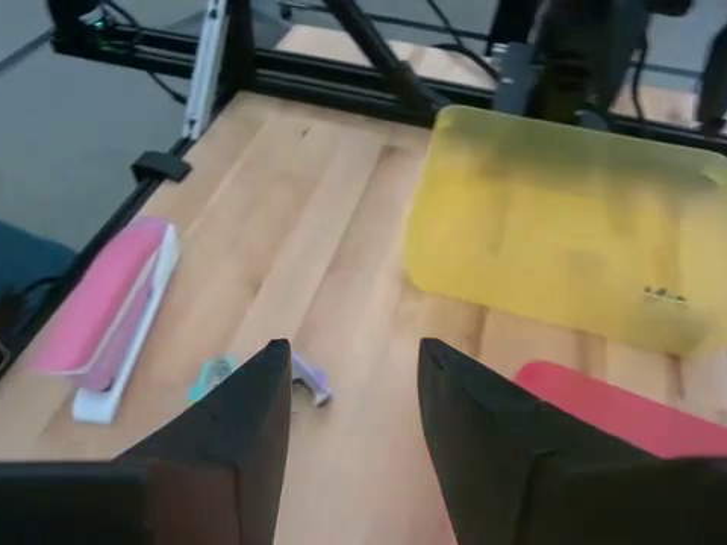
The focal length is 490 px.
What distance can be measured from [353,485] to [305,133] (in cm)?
37.5

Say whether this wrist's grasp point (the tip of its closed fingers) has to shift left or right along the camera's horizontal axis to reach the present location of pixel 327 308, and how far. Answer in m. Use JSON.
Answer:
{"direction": "left", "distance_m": 0.029}

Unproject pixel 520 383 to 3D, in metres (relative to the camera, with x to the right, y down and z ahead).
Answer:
(0.094, 0.067, 0.307)

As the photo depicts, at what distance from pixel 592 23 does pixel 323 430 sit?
0.400 m

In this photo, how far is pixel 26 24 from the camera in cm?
237.2

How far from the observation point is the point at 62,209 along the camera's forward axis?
1.603m

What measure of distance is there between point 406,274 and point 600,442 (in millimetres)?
367

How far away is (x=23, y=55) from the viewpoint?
7.233 feet

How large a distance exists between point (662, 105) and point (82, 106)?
213.0 cm

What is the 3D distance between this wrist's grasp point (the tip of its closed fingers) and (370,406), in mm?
257

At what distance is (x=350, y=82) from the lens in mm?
592

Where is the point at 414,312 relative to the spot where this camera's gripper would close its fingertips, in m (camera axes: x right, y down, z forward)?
(0.041, 0.014, 0.298)

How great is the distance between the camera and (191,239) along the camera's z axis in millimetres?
438

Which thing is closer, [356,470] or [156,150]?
[356,470]

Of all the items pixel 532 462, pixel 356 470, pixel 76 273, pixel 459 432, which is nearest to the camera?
pixel 532 462

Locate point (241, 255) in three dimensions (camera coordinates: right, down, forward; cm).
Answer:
(-11.0, -1.6, 43.1)

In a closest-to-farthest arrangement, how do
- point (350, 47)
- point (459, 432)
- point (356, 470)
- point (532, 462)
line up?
point (532, 462) < point (459, 432) < point (356, 470) < point (350, 47)

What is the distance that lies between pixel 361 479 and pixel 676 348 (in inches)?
10.23

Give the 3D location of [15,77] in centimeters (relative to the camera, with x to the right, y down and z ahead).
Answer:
(-159.6, -89.7, 208.5)

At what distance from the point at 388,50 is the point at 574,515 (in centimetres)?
52.8

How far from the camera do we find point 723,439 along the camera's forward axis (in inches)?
11.88

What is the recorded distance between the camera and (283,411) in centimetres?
8.4

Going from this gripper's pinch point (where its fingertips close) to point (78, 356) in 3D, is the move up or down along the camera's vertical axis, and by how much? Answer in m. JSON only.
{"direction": "down", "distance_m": 0.032}

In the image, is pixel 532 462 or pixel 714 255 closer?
pixel 532 462

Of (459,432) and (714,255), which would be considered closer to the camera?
(459,432)

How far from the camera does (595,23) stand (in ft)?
1.416

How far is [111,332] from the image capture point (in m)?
0.314
